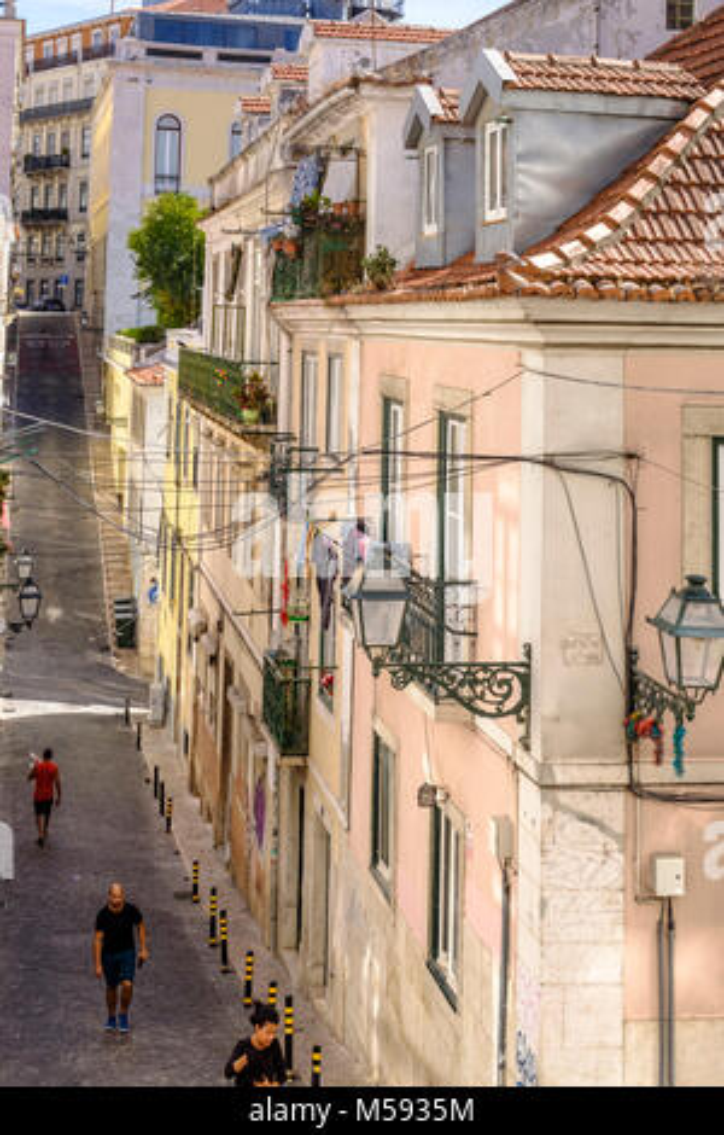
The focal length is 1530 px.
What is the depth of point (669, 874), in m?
9.414
